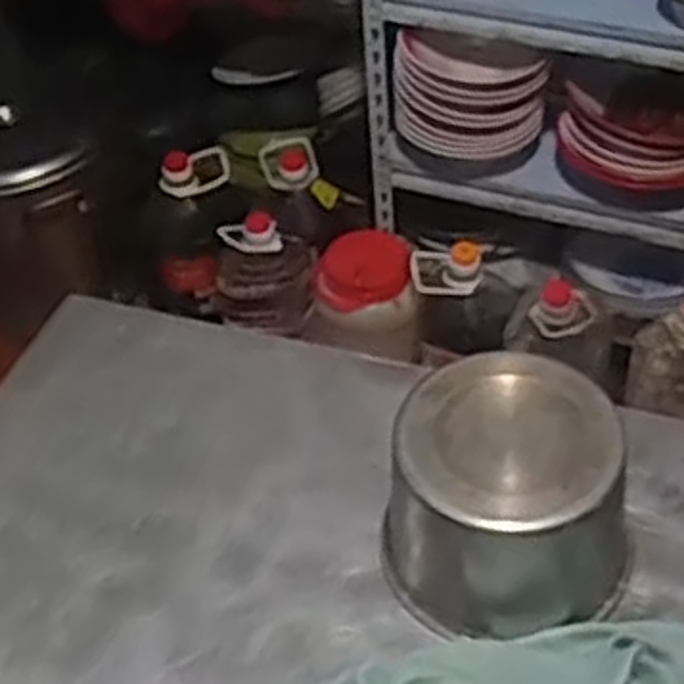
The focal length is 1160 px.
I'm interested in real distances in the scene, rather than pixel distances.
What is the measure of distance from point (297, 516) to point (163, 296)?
153.3 cm

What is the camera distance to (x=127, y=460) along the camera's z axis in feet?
3.027

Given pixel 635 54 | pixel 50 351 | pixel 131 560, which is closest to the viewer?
pixel 131 560

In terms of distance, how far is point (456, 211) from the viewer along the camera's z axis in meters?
1.916

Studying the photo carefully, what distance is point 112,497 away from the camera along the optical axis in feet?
2.937

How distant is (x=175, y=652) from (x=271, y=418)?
209 mm

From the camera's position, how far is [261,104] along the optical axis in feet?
7.582

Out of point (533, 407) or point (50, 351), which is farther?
point (50, 351)

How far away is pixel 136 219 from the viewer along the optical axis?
2.323m

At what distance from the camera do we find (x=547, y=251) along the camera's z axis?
1.958m

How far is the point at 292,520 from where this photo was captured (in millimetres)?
878

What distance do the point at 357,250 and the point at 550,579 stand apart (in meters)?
1.144

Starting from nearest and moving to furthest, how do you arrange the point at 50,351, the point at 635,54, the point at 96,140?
1. the point at 50,351
2. the point at 635,54
3. the point at 96,140

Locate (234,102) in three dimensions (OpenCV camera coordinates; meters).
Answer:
(-0.217, -0.482, 2.308)

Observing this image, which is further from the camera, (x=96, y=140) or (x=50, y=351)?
(x=96, y=140)

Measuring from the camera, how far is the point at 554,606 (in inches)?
31.12

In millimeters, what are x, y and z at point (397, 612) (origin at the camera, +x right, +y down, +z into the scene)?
(39, 181, 816)

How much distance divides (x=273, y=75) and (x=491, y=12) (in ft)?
2.438

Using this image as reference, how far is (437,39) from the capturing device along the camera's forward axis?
167.4 cm

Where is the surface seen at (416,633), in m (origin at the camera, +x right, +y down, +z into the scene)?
(0.051, 0.193, 0.807)

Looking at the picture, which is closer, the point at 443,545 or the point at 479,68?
the point at 443,545

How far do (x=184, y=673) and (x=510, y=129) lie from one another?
114.2cm

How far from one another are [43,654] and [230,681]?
127mm
